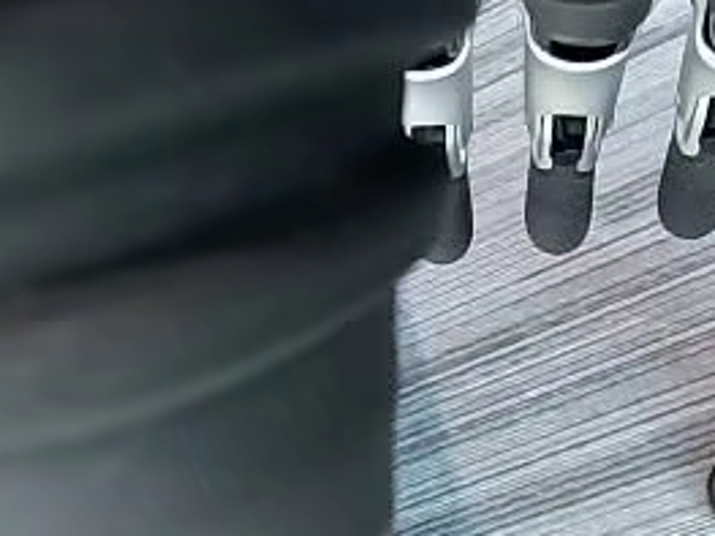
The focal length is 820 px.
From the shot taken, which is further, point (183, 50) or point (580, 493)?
point (580, 493)

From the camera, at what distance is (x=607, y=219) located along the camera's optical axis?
1.941 ft

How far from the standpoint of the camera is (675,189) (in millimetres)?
173

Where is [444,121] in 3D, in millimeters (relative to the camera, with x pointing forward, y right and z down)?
(143, 15, -25)

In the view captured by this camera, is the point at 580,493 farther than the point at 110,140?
Yes

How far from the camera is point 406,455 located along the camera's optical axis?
0.63 meters

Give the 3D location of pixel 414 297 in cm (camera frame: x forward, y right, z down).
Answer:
(65.3, 4.6, 2.4)

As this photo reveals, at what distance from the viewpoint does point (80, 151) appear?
0.05 meters

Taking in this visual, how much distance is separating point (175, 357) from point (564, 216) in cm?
14.1

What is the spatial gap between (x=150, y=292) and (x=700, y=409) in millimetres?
547

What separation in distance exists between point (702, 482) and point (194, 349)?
550 mm

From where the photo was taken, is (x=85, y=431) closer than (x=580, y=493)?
Yes

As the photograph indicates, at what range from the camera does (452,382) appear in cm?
62.4

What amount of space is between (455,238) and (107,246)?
0.473ft

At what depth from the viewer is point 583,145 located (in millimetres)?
167

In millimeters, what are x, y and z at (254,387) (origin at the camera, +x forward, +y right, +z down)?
(61, -7, 9)

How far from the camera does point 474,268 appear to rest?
2.083 feet

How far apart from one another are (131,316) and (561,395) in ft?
1.83

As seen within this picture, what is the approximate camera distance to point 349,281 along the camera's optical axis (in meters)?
0.06

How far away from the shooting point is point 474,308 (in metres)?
0.63
